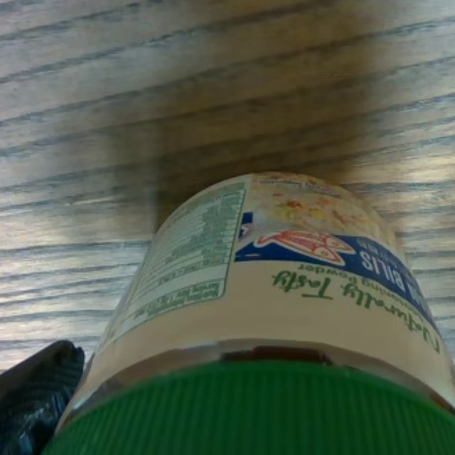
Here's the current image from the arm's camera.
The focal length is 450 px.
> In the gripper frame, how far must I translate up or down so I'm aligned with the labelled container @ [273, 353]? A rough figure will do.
0.03 m up
